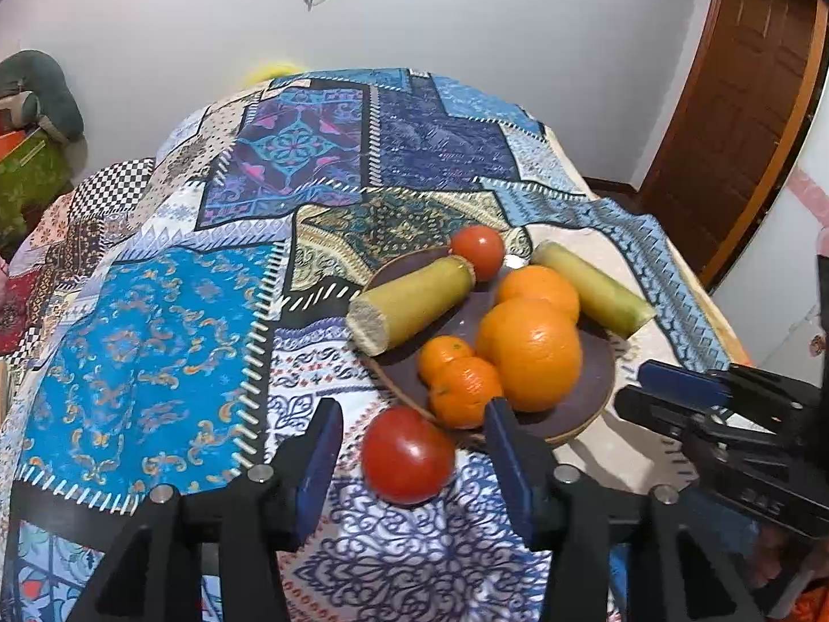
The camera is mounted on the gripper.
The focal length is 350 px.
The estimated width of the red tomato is 4.6 cm.
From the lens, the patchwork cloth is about 19.8 cm away.
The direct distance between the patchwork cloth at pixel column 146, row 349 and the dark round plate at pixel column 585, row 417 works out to 30.4 cm.
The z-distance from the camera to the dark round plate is 19.7 cm.
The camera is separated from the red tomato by 27.6 cm.
